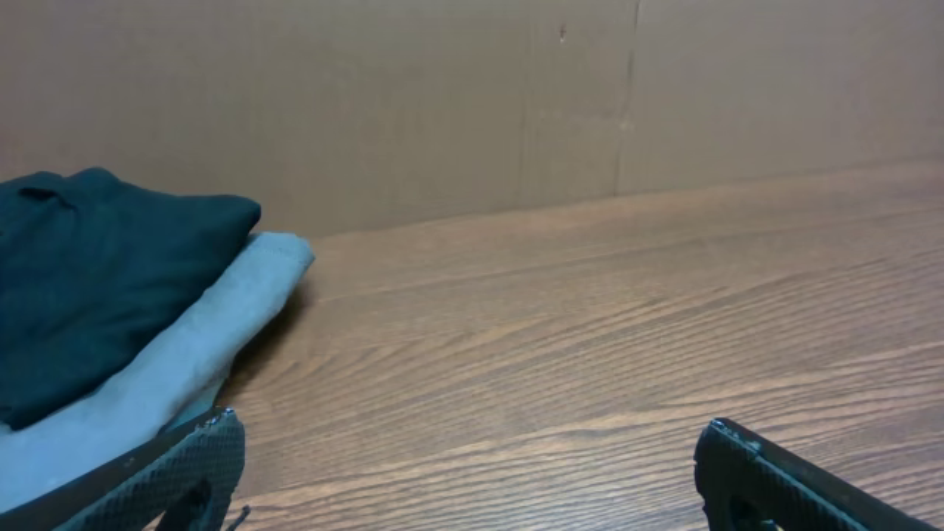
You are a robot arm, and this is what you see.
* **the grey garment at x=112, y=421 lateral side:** Left.
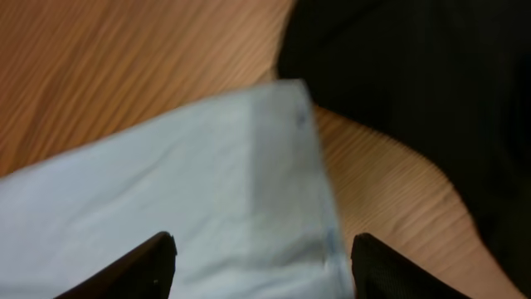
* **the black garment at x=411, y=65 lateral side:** Right.
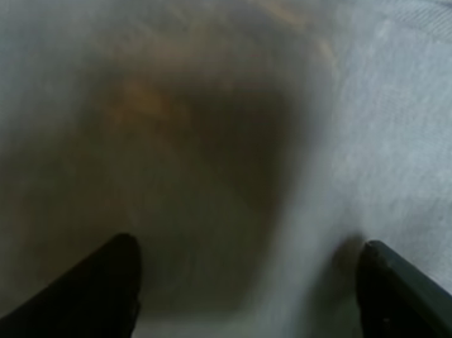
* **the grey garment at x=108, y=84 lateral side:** Left.
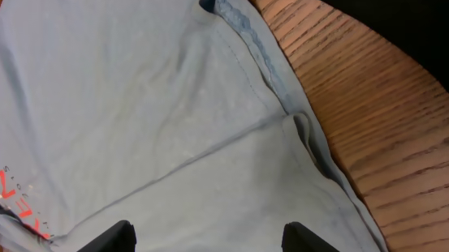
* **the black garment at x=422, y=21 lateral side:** Right.
